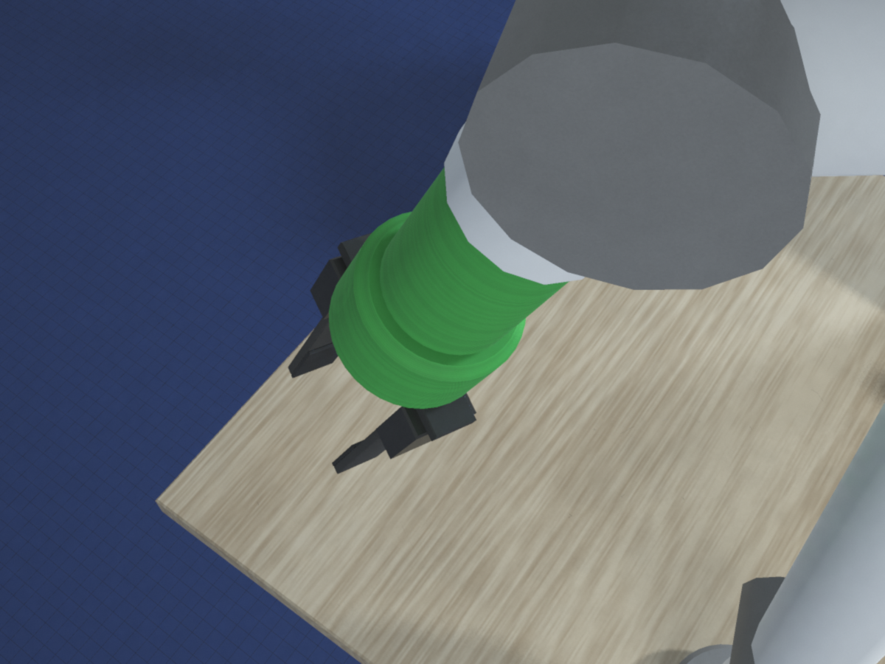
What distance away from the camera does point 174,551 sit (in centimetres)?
173.7

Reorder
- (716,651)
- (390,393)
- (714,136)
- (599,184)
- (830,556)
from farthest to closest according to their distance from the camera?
(716,651) > (830,556) > (390,393) > (599,184) > (714,136)

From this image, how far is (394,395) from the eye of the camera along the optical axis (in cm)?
36.8

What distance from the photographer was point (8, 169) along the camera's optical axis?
2.202 metres

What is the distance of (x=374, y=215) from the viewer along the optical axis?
7.001ft

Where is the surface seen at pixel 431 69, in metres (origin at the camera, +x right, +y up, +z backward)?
(-0.026, 0.637, -2.368)

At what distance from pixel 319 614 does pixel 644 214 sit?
0.645 meters

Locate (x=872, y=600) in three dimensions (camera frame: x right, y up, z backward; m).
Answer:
(0.181, -0.113, -0.411)

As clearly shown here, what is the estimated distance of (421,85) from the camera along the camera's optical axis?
2.340m

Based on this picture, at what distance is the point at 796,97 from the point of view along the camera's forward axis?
0.634 ft

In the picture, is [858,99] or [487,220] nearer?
[858,99]

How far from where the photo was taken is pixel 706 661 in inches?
29.17

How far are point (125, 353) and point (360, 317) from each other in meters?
1.715

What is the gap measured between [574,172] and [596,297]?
2.460 feet

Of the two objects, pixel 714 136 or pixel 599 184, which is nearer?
pixel 714 136

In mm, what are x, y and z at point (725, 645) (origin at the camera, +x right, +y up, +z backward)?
(217, -241, -749)

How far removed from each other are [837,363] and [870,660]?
48.4 cm

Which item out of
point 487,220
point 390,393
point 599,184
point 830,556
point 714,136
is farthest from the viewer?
point 830,556

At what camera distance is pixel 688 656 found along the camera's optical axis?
74.5cm

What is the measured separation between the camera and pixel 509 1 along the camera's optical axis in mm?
2497

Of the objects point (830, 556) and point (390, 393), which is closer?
point (390, 393)

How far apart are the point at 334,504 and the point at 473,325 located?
1.817 ft

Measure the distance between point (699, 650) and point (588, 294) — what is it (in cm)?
35.6
